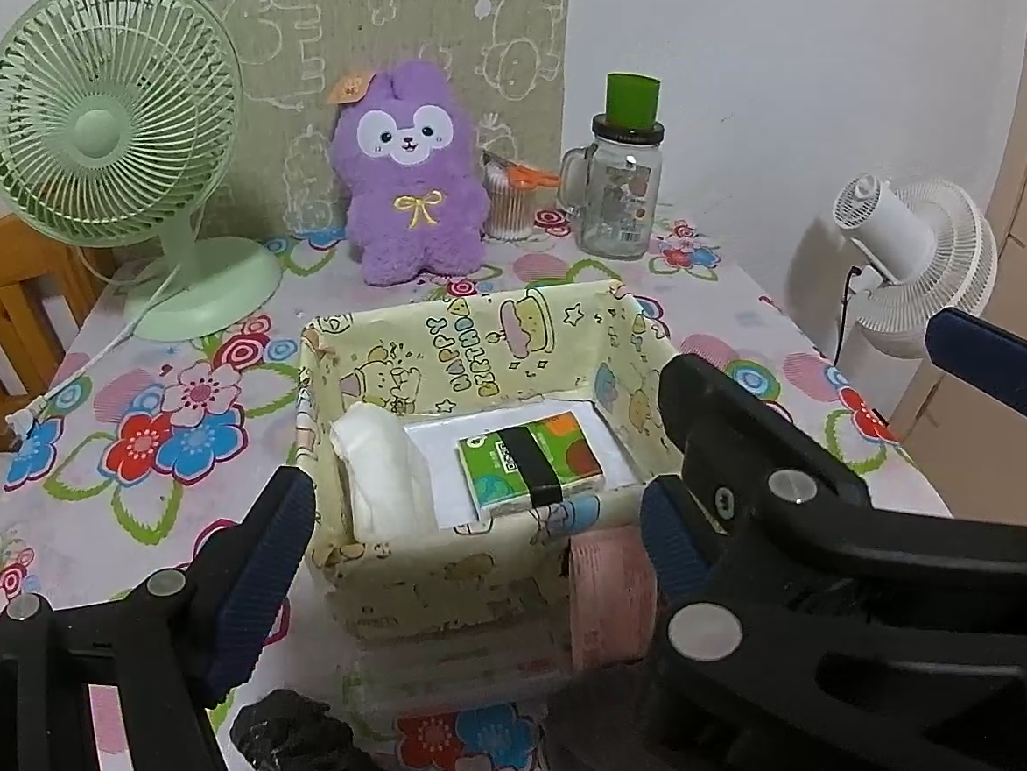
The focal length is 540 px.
Moving leftward in the image from the green desk fan, is the gripper heading away from or toward the purple plush toy?
A. away from
B. toward
A

Turn the picture a quarter turn counterclockwise: would the purple plush toy be below or above the green desk fan?
A. below
B. above
B

Suppose one were moved onto the camera's line of sight to the other, both keeping their distances. Which of the purple plush toy or the green desk fan would be blocked?
A. the purple plush toy
B. the green desk fan
A

